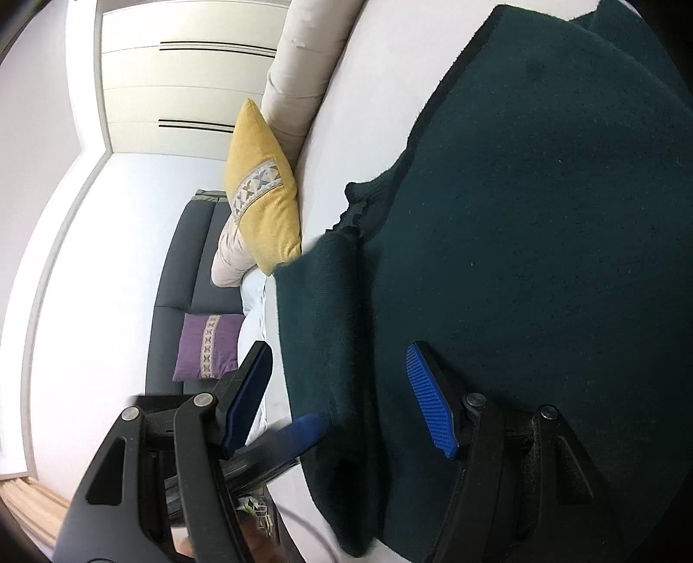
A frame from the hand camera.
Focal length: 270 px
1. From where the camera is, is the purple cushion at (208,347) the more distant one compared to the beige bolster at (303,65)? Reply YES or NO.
YES
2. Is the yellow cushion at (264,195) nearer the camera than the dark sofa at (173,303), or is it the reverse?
the yellow cushion
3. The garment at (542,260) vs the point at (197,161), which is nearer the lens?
the garment at (542,260)
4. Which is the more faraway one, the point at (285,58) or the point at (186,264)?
the point at (186,264)
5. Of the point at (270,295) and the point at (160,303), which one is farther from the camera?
the point at (160,303)
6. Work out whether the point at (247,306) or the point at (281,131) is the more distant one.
the point at (247,306)
